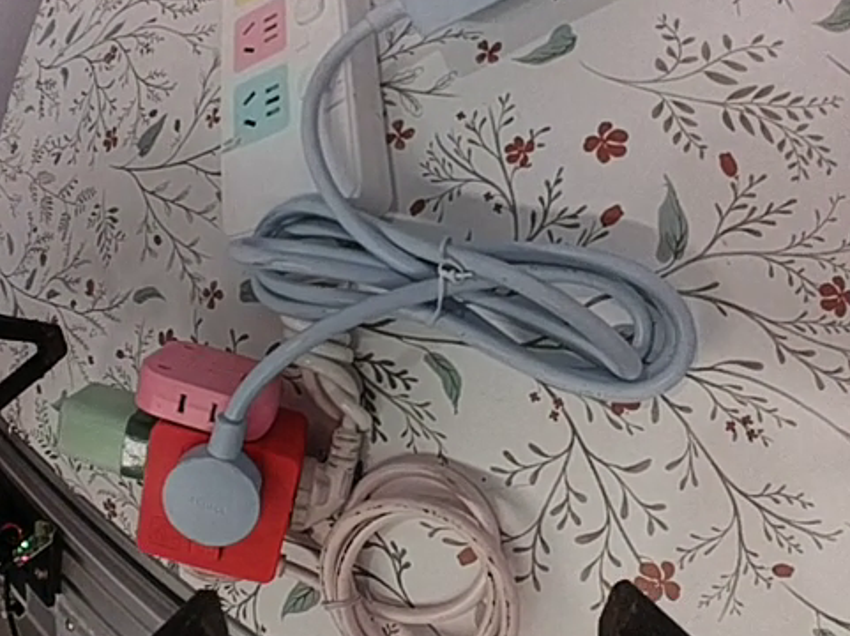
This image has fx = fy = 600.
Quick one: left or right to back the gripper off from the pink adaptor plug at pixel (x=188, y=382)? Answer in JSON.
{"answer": "right"}
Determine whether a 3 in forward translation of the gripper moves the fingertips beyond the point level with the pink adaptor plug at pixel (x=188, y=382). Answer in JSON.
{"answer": false}
